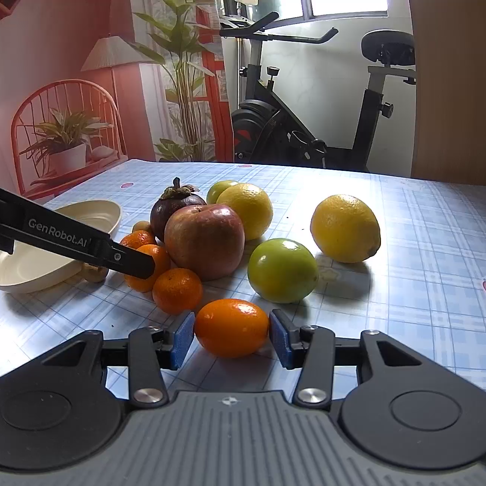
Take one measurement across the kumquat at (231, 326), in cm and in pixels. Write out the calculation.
True size ≈ 3.0 cm
Endpoints: (231, 298), (231, 357)
Size in the image = 357 − 298 = 59 px
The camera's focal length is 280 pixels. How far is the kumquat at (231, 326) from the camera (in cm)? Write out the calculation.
Distance = focal length × true size ÷ size in the image = 280 × 3.0 ÷ 59 = 14.2 cm
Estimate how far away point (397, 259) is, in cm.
22.3
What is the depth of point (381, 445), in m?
0.037
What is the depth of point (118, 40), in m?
0.745
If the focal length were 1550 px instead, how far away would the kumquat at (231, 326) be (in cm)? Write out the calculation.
Distance = focal length × true size ÷ size in the image = 1550 × 3.0 ÷ 59 = 78.8 cm
